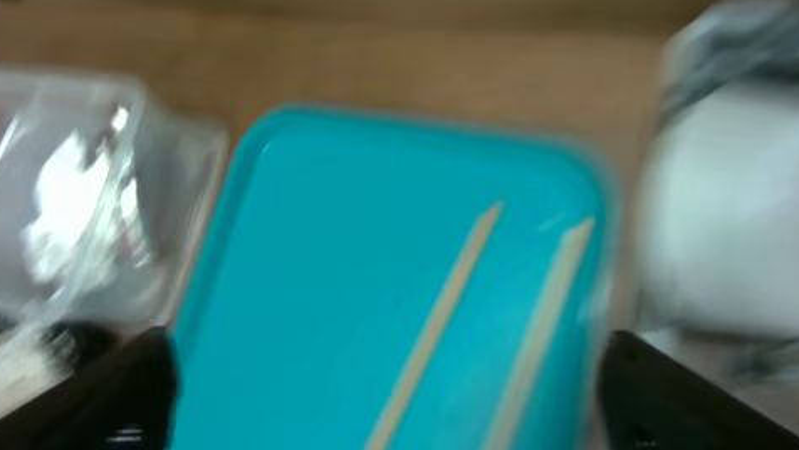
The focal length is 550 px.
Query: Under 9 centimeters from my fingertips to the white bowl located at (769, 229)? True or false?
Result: false
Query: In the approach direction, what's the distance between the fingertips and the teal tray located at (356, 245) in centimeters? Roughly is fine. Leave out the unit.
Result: 28
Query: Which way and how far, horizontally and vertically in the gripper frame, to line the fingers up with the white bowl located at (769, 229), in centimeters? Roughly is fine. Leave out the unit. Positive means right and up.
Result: (15, -4)
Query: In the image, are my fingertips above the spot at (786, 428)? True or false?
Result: true
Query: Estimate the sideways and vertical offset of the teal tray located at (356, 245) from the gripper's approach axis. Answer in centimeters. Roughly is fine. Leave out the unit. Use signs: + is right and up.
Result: (-2, -16)
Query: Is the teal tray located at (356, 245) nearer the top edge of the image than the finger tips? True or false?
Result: true
